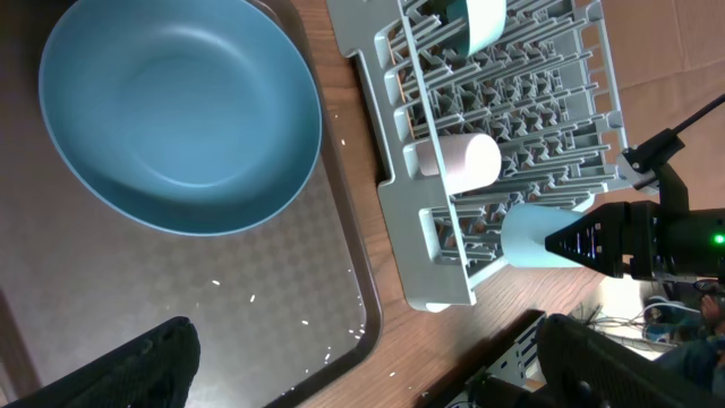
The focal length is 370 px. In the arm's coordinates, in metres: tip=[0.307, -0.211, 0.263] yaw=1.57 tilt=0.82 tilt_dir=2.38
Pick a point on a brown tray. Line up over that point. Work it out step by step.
Brown tray: at (102, 275)
Going straight down, the gripper lands at: (173, 268)
Offset right in the picture ≈ -0.049 m
Offset up in the picture ≈ -0.005 m
Picture right, in the arm's axes = (cos(yaw), sin(yaw)) = (cos(1.57), sin(1.57)) = (0.001, 1.000)
Picture up, in the arm's axes = (-sin(yaw), cos(yaw)) = (-1.000, 0.001)
Move = offset right × picture right + offset up × picture up = -0.049 × (0.001, 1.000) + (-0.005) × (-1.000, 0.001) = (0.005, -0.049) m
New position = tip + move = (0.307, -0.211) + (0.005, -0.049) = (0.312, -0.260) m
Distance to move = √(0.005² + (-0.049)²) = 0.049 m
Lined up already (within 0.02 m)? 0.049 ≥ 0.02, so no
